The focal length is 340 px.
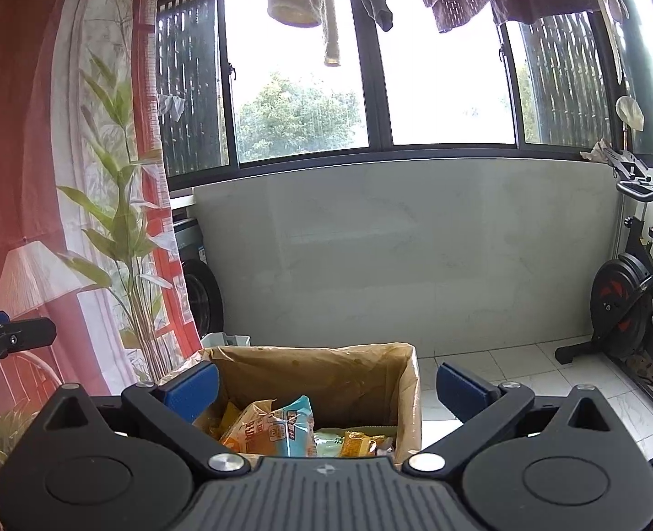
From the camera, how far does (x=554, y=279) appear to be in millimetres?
1490

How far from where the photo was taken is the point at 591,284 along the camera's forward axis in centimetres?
146.1

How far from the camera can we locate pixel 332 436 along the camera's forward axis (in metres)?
0.370

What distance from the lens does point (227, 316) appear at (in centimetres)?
172.1

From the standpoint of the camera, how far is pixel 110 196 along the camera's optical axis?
2.199ft

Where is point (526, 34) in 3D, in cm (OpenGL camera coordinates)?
(112.1, 133.0, -135.6)

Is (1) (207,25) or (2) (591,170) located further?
(1) (207,25)

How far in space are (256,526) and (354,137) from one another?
1.683 meters

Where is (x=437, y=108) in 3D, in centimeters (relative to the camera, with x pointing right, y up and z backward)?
(54.2, 78.0, -149.9)

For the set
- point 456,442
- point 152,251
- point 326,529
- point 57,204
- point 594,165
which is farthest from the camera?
point 594,165

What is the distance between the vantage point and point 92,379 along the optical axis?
0.581 meters

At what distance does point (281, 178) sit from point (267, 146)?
242 mm

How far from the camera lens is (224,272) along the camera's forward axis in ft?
5.459

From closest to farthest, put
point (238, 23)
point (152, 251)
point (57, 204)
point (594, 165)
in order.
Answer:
1. point (57, 204)
2. point (152, 251)
3. point (594, 165)
4. point (238, 23)

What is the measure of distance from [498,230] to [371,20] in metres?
1.218

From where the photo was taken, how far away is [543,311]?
5.050 ft

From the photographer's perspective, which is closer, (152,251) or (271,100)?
(152,251)

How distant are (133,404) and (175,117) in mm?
1908

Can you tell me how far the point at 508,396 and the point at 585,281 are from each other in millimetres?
1938

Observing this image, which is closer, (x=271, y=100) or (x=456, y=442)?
(x=456, y=442)

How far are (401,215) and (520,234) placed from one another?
1.996 feet

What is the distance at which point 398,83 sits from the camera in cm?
148.4

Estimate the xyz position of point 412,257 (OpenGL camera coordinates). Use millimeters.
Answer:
(399, 41, -1546)
